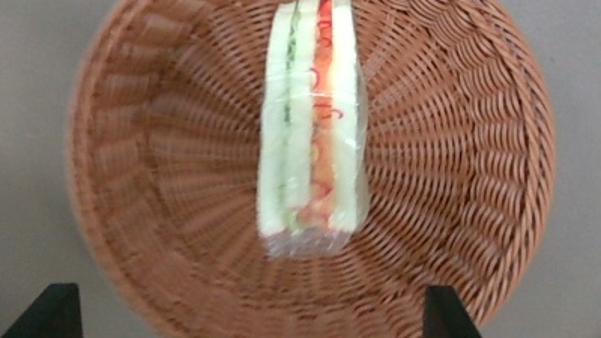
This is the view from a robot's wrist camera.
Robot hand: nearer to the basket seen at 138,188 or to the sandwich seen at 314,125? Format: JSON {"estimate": "sandwich"}
